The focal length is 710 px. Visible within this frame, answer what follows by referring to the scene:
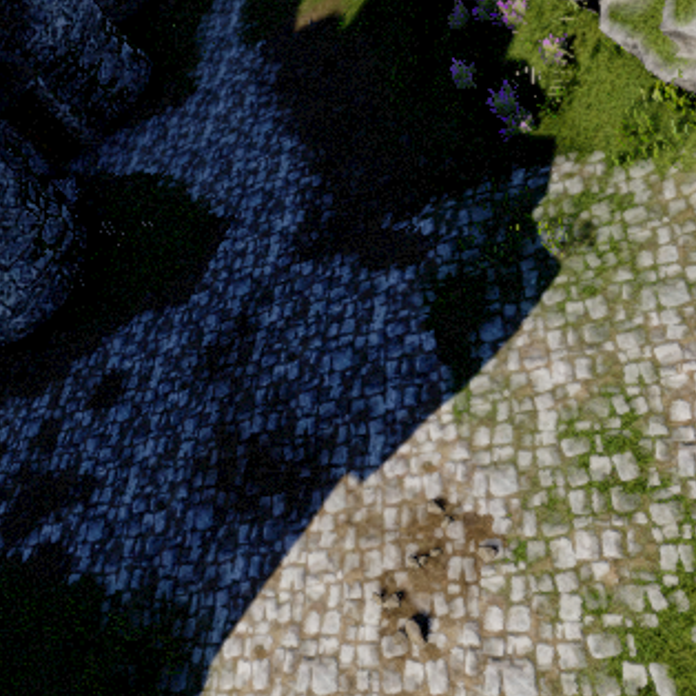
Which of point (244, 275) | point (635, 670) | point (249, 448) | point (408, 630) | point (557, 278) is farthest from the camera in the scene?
point (244, 275)

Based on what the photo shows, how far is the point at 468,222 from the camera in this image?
14.0 metres

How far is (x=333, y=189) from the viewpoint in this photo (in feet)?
54.9

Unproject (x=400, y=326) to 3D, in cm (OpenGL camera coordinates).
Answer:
(88, 38, -1329)

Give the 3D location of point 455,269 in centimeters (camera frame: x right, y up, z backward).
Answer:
(191, 145, -1350)

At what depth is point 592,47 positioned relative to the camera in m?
14.8

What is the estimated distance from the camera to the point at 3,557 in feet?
48.2

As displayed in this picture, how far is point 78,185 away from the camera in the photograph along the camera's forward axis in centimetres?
2205

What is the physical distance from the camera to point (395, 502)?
11425 millimetres

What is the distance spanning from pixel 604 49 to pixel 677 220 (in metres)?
4.41

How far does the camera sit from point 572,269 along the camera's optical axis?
12488mm

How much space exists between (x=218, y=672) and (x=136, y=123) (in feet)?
57.9

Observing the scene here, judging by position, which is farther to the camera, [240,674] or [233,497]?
[233,497]

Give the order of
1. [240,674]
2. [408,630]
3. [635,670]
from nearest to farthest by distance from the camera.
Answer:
[635,670] < [408,630] < [240,674]

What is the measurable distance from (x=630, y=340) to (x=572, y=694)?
205 inches

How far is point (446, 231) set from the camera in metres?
14.1

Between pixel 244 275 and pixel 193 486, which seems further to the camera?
pixel 244 275

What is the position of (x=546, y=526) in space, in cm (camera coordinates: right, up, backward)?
(273, -253, -1034)

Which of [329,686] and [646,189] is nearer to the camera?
[329,686]

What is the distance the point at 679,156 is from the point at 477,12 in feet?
21.9

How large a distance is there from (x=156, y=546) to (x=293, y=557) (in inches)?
127

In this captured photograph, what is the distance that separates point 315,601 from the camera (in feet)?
36.3

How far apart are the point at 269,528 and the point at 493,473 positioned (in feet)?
12.8
